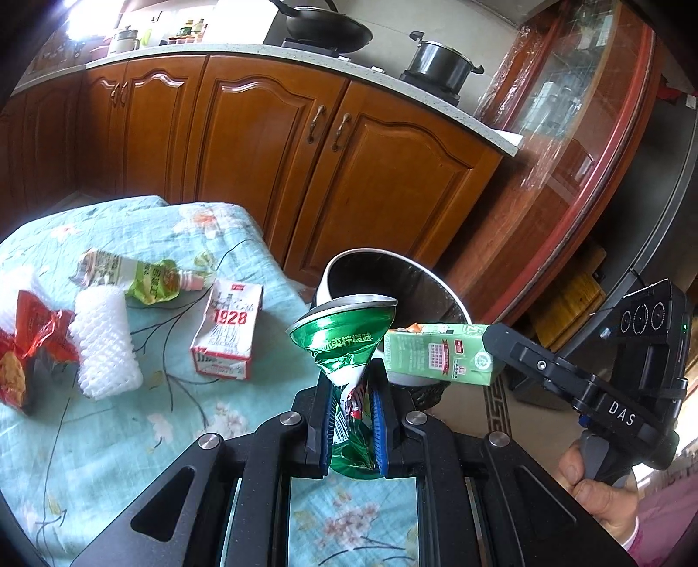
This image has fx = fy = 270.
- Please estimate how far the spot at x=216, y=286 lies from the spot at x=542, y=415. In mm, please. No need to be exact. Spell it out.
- one thousand four hundred sixty millimetres
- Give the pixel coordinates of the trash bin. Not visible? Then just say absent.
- x=325, y=286
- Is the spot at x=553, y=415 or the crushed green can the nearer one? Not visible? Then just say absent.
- the crushed green can
